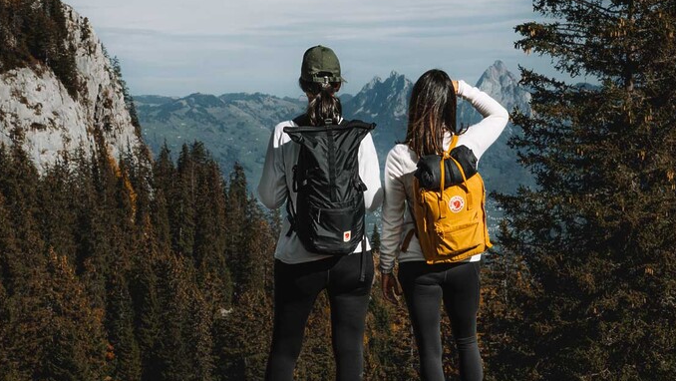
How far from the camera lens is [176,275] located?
7529cm

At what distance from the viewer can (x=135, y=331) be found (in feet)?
242

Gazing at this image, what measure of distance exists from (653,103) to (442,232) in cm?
1413

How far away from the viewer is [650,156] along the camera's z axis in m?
17.2

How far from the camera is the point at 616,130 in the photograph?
57.1ft

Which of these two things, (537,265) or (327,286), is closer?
(327,286)

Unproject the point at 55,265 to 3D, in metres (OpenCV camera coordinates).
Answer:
(-26.89, 7.19, 72.22)

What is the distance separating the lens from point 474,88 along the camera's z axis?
5.92 meters

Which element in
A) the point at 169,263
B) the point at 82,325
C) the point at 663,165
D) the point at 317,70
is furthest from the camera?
the point at 169,263

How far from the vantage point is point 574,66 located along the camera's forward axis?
18.4 meters

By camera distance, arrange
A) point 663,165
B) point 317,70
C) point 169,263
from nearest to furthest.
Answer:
point 317,70
point 663,165
point 169,263

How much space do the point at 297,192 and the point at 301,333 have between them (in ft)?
3.56

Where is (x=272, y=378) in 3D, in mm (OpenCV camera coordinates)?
(-490, 1419, 5638)

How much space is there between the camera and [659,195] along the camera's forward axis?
646 inches

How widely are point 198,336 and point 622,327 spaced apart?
188 feet

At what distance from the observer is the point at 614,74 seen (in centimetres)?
1782

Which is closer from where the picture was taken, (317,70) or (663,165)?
(317,70)

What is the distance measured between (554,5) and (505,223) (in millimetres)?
5710

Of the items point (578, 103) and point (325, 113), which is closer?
point (325, 113)

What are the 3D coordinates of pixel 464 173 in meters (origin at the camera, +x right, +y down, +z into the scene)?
(0.93, -0.13, 5.43)

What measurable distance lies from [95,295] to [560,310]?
69574 millimetres

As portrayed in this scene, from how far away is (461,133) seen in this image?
5631 mm

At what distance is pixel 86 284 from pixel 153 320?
39.5ft
